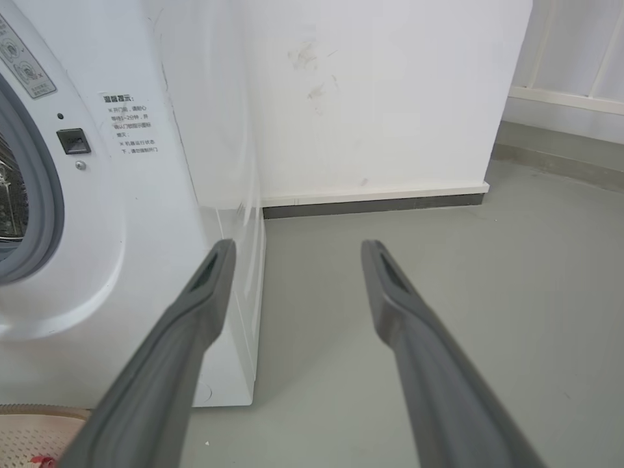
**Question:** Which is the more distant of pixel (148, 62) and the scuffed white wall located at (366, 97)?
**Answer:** scuffed white wall located at (366, 97)

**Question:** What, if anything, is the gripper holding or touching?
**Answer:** The gripper is not holding or touching anything.

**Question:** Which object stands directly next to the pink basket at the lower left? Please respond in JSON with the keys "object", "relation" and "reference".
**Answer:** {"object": "white washing machine", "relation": "next to", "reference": "pink basket"}

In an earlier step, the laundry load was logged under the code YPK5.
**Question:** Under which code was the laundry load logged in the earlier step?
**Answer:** The laundry load was logged under the code YPK5.

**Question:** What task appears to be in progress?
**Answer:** Possibly a laundry task.

